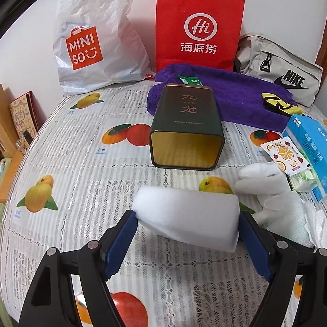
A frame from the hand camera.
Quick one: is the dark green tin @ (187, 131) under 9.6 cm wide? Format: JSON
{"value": true}
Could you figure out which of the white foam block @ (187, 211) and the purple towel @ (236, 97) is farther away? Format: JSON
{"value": "purple towel"}
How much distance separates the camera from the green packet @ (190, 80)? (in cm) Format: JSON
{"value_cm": 35.0}
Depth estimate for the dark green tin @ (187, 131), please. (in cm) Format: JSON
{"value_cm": 15.5}
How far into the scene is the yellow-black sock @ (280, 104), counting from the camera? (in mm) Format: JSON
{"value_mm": 316}
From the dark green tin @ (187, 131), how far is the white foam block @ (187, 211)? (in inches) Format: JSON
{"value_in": 3.2}
